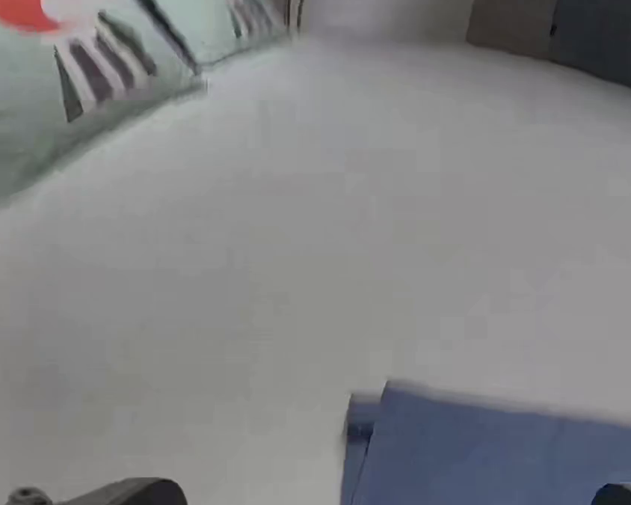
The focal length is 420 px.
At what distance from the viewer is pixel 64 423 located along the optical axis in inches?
8.33

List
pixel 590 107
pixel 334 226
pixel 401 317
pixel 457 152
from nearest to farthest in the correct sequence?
pixel 401 317, pixel 334 226, pixel 457 152, pixel 590 107

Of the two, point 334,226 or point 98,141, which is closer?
point 334,226

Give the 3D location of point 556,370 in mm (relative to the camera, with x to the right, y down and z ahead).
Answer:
(155, 76, 237)

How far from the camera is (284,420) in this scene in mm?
219

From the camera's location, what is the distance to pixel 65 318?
0.28 meters

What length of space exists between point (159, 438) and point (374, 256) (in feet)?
0.67

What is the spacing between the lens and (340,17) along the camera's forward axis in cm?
256.5

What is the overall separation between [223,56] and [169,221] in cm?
63.1

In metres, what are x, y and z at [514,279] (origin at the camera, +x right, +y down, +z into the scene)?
(0.156, 0.020, 0.309)

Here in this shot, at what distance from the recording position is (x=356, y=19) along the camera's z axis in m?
2.55

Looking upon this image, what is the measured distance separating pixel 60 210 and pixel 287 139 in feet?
0.90

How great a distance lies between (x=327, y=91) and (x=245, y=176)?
0.34 metres

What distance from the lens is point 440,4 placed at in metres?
2.36

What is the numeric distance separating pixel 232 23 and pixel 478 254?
2.691 ft

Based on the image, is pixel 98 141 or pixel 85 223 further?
pixel 98 141

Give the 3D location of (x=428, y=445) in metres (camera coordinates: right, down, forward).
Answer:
(0.057, 0.101, 0.201)

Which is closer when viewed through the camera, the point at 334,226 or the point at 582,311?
the point at 582,311

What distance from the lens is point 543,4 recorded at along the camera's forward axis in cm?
153.6

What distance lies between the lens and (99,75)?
0.50 m

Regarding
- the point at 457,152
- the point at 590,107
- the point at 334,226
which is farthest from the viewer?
the point at 590,107

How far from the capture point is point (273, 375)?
242 mm

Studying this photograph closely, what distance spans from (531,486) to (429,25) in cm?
284.1
